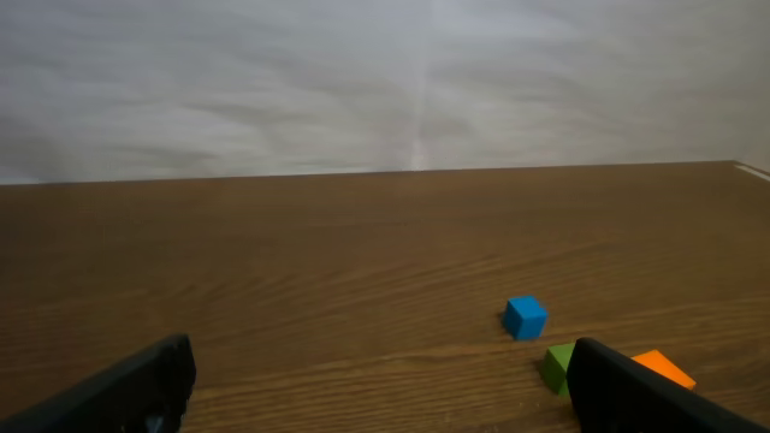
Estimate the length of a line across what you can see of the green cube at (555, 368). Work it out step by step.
Physical size ≈ 3.6 cm
Edges: (553, 391), (559, 345)
Apparent size = √((559 - 553)² + (391 - 345)²) = 46 px
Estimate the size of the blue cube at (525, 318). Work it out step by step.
Physical size ≈ 3.9 cm
Edges: (501, 318), (546, 318)
Apparent size = 546 - 501 = 45 px
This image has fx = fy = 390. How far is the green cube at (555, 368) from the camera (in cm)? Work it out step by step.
Distance = focal length × physical size / apparent size = 390 × 3.6 / 46 = 30.5 cm
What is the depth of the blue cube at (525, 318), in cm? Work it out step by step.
Distance = focal length × physical size / apparent size = 390 × 3.9 / 45 = 33.8 cm
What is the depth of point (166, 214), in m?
0.491
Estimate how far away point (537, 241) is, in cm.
50.4
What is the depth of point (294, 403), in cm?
27.7
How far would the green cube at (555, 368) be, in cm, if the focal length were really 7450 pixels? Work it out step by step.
Distance = focal length × physical size / apparent size = 7450 × 3.6 / 46 = 583.0 cm
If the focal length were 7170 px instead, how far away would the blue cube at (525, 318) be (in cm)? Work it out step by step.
Distance = focal length × physical size / apparent size = 7170 × 3.9 / 45 = 621.4 cm
